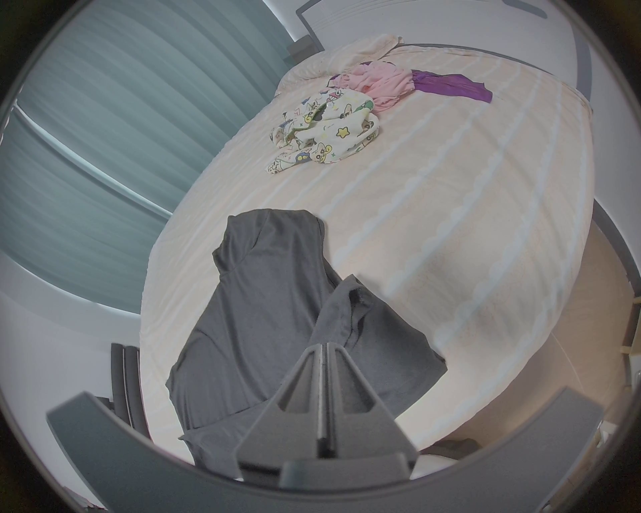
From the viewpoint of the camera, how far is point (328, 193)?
28.7 cm

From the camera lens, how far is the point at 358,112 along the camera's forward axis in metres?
0.25

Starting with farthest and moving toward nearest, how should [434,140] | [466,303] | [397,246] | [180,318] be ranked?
[180,318] → [434,140] → [397,246] → [466,303]

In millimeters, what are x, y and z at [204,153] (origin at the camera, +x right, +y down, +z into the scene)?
(-940, -832, 1112)

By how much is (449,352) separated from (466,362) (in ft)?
0.07

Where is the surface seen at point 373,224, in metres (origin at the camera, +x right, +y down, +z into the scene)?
(0.073, -0.044, 0.228)

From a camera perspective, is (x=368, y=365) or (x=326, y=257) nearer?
(x=368, y=365)

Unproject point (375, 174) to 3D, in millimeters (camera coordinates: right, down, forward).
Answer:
(88, -132, 255)

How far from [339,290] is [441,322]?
114 millimetres

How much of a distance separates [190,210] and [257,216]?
646 mm

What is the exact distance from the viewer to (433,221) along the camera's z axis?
18.9 centimetres

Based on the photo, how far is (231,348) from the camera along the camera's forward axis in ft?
0.84

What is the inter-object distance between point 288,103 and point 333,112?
551mm

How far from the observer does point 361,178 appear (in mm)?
265

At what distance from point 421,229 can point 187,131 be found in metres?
1.62

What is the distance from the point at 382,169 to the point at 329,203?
4.07 inches

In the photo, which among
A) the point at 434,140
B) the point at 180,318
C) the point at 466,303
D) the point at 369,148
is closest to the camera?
the point at 466,303

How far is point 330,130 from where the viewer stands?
0.28m

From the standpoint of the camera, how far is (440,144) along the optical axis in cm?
21.5

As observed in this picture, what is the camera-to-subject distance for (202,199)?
65.6cm

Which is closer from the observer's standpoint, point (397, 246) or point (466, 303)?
point (466, 303)

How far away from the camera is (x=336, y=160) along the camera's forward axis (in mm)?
305

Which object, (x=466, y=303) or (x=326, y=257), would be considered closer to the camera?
(x=466, y=303)
